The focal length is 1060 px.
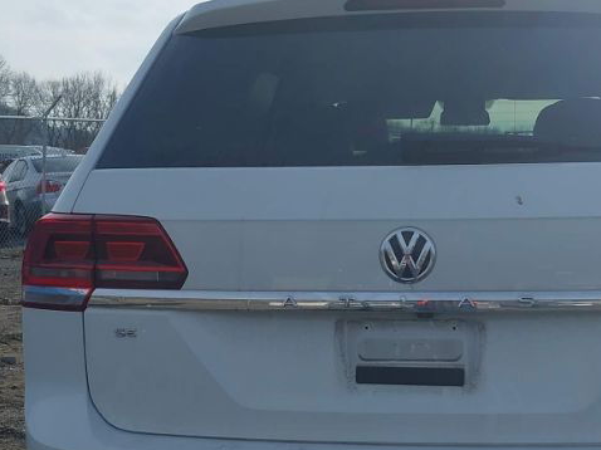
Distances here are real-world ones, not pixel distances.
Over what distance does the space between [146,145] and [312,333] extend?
73 cm

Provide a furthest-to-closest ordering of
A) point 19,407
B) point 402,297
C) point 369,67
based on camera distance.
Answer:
point 19,407, point 369,67, point 402,297

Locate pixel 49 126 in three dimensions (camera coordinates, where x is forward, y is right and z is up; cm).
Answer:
(1940, -436, 170)

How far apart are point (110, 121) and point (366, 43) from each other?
2.47 feet

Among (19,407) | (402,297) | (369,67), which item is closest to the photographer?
(402,297)

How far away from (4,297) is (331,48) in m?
9.32

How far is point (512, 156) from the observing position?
267 centimetres

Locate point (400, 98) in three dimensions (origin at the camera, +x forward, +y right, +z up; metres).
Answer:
(2.99, 0.28, 0.35)

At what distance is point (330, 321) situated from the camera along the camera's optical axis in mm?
2629

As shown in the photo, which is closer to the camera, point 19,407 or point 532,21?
point 532,21

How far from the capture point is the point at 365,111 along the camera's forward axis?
2.93 meters

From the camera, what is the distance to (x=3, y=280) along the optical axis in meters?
13.2

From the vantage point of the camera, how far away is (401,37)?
119 inches

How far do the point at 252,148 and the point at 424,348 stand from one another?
28.3 inches

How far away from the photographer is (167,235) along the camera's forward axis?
2.76m

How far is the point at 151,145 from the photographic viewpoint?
296 cm

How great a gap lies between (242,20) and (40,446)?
4.34 feet

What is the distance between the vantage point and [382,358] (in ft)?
8.53

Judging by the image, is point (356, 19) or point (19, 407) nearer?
point (356, 19)

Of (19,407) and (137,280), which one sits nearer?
(137,280)

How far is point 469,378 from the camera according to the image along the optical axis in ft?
8.39

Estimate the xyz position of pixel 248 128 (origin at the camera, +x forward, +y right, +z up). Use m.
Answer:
(2.93, -0.14, 0.26)

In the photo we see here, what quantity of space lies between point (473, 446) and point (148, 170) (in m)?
1.11
